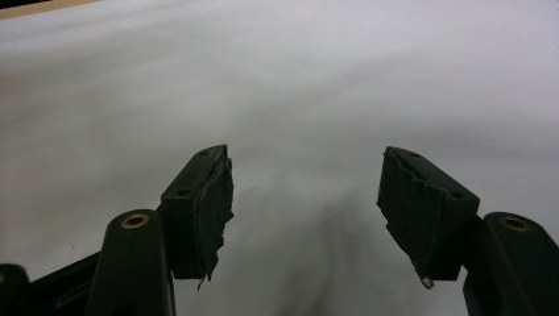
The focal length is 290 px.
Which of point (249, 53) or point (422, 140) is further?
point (249, 53)

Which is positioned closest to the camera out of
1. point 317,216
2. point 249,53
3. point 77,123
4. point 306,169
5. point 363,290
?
point 363,290

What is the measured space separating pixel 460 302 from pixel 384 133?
0.11m

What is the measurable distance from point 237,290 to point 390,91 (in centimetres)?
19.5

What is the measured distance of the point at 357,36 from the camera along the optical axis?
0.30 meters

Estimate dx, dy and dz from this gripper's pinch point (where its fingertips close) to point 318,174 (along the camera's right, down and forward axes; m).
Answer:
(0.015, 0.003, 0.069)

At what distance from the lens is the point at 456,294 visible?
136 mm

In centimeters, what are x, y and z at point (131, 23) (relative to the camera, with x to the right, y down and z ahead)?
(-16.3, -14.9, 31.2)

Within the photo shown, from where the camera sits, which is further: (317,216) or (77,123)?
(77,123)

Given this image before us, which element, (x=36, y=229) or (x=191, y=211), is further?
(x=36, y=229)

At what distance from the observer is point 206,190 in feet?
0.26

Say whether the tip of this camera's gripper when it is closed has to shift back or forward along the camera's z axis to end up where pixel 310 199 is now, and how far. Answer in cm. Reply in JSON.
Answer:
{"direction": "forward", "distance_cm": 5.7}

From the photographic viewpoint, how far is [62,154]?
7.44 inches

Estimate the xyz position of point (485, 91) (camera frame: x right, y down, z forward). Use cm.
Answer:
(17.7, -5.7, 24.4)

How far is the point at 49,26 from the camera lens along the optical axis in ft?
0.99

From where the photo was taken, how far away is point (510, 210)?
16.8 cm

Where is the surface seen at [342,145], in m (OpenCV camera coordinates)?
(0.043, -0.009, 0.199)

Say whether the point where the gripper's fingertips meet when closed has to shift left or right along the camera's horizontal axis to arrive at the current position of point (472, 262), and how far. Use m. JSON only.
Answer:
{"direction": "right", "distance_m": 0.038}

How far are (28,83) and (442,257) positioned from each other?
315 millimetres

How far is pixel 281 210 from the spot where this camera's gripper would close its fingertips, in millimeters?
57

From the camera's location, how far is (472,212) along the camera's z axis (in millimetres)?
71

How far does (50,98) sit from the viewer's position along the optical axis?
8.91 inches

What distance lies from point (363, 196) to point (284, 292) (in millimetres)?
73

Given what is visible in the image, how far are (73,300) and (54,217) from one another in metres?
0.13

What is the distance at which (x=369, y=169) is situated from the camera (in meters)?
0.19

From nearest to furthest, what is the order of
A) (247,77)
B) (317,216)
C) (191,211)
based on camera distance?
(191,211) → (317,216) → (247,77)

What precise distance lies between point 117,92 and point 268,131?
13.1cm
